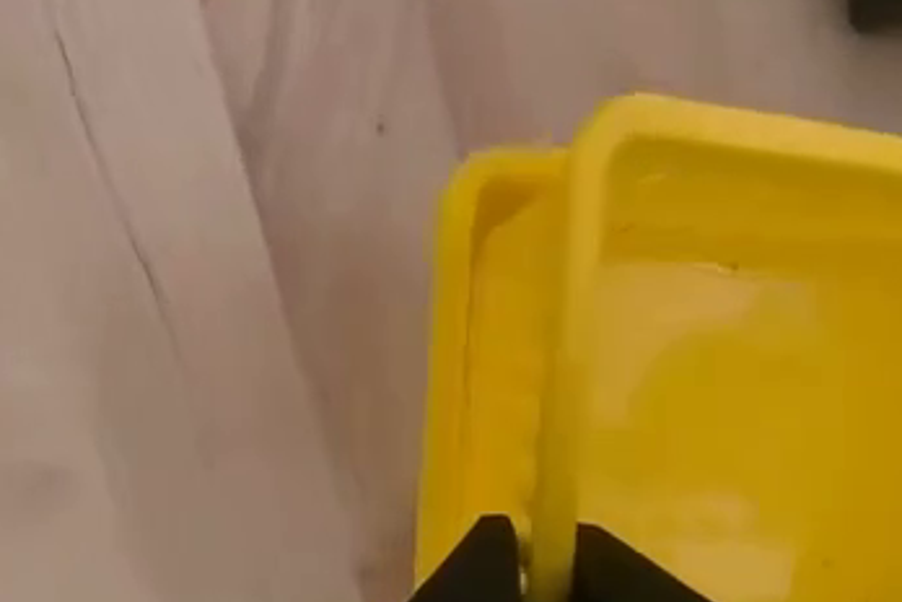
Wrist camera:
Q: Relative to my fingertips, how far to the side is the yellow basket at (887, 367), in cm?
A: right 8.3
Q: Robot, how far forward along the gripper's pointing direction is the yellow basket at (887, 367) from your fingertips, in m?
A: 0.081
